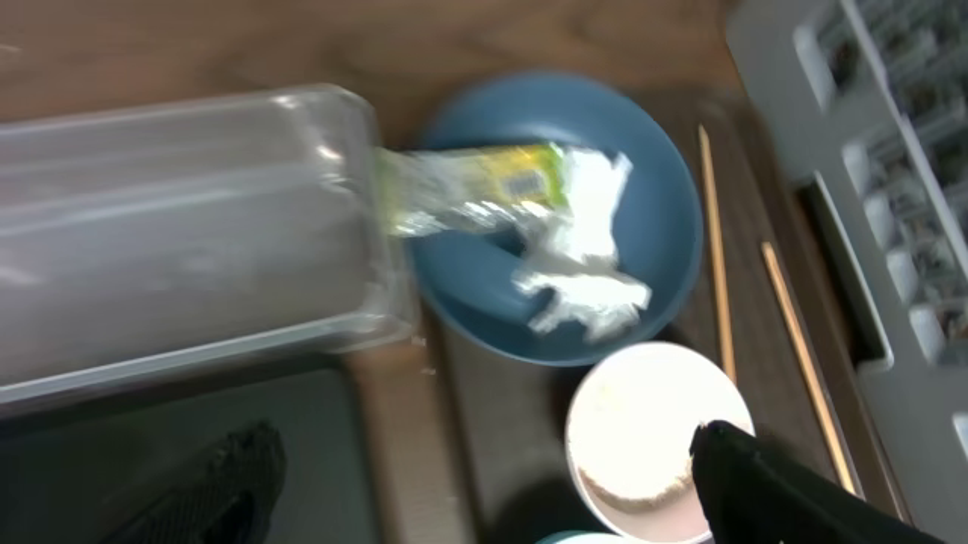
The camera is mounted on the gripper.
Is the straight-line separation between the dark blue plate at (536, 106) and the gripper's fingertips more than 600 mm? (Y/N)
N.
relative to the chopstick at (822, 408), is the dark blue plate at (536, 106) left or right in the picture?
Left.
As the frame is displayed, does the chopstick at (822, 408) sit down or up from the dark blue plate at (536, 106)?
Down.
